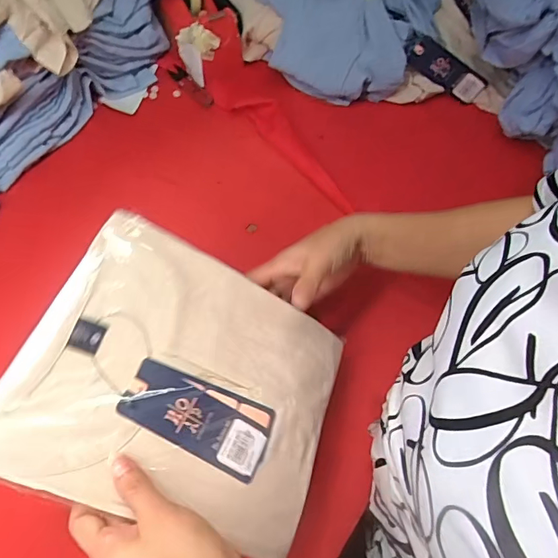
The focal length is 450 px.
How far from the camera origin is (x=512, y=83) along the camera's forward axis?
2.164 feet

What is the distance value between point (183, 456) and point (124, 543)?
0.070 meters

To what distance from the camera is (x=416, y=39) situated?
0.642 m

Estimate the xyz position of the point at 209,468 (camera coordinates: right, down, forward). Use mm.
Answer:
(-53, 145, 347)

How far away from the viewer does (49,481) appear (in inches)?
11.85

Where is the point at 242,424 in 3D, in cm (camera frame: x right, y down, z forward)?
(-3.0, 11.7, 36.7)

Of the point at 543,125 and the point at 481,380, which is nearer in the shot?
the point at 481,380

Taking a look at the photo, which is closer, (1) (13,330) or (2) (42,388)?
(2) (42,388)

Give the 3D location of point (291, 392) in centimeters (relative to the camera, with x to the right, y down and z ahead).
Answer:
(1.1, 10.0, 39.9)

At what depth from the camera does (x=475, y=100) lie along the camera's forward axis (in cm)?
66.8

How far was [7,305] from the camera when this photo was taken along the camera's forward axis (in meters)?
0.552

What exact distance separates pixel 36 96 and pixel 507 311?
1.986 feet

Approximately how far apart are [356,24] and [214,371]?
0.517 metres

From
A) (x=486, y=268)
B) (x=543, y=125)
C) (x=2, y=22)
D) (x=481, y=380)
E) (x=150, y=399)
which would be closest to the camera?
(x=481, y=380)

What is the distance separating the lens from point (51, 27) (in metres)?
0.536

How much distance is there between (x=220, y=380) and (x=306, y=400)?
0.083 meters

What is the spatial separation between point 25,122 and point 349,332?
0.489m

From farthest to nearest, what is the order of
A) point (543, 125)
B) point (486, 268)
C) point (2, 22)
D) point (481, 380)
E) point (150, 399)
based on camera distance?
point (543, 125), point (2, 22), point (150, 399), point (486, 268), point (481, 380)

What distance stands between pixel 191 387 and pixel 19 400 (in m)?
0.119

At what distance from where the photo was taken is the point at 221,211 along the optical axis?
606mm

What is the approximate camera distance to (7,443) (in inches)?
11.64

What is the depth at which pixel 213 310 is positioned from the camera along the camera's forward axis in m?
0.393

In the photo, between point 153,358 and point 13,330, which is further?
point 13,330
